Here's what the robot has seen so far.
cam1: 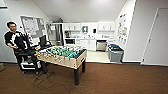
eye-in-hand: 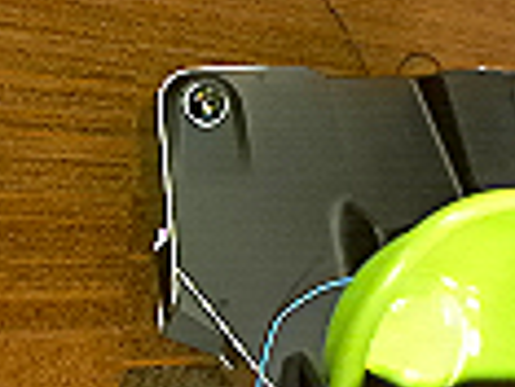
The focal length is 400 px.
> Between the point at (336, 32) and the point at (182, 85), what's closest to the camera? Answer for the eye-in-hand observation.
the point at (182, 85)
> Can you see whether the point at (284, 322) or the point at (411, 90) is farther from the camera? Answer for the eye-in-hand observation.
the point at (411, 90)
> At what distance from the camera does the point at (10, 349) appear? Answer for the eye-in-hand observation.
about 634 millimeters
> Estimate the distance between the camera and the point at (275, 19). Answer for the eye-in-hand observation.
about 857 millimeters
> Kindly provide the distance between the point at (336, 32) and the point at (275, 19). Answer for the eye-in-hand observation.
about 141 millimeters
